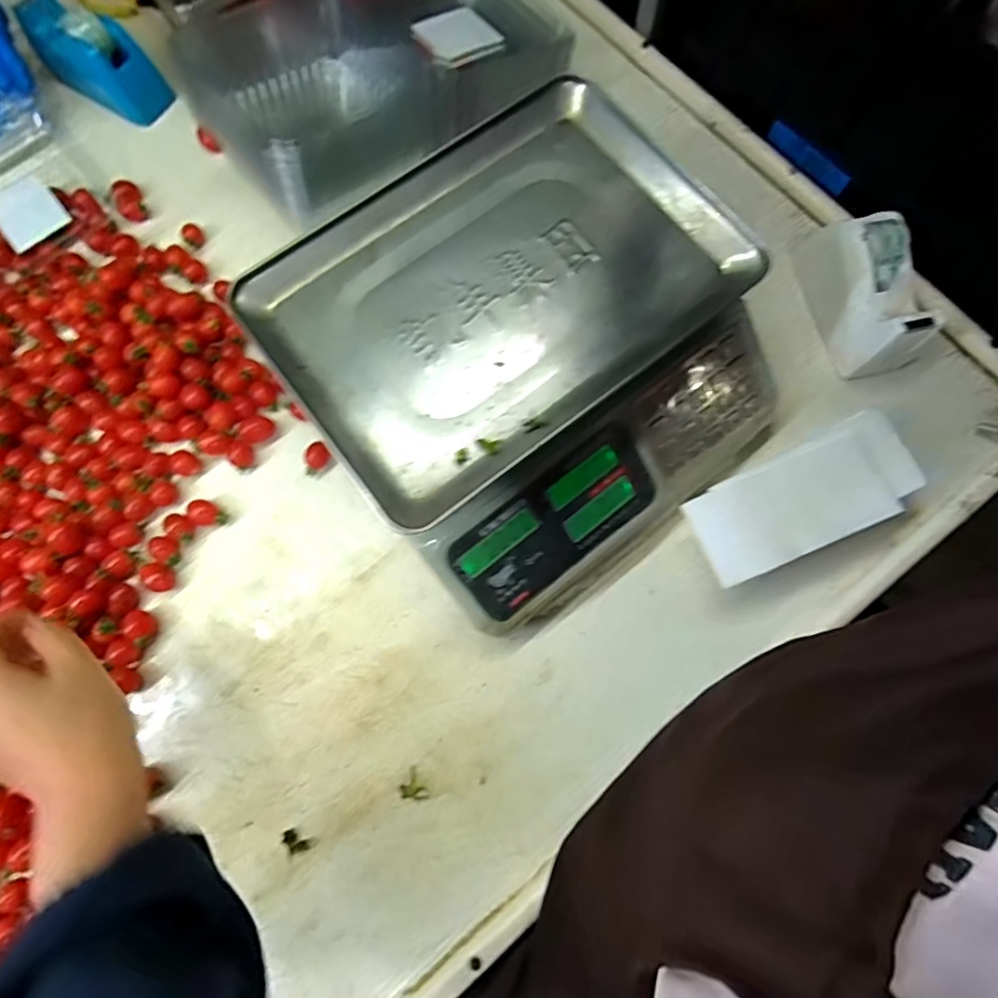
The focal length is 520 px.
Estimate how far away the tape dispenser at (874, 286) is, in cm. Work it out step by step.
Opposite edges: (840, 221), (891, 372)
Real span ≈ 14.8 cm
Span in the image = sqrt((891 - 840)^2 + (372 - 221)^2) = 159 px
Distance from the camera = focal length * real span / span in the image = 520 * 14.8 / 159 = 48.4 cm
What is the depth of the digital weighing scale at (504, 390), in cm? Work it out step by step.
Opposite edges: (355, 480), (724, 206)
Real span ≈ 38.4 cm
Span in the image = sqrt((724 - 355)^2 + (480 - 206)^2) = 460 px
Distance from the camera = focal length * real span / span in the image = 520 * 38.4 / 460 = 43.4 cm
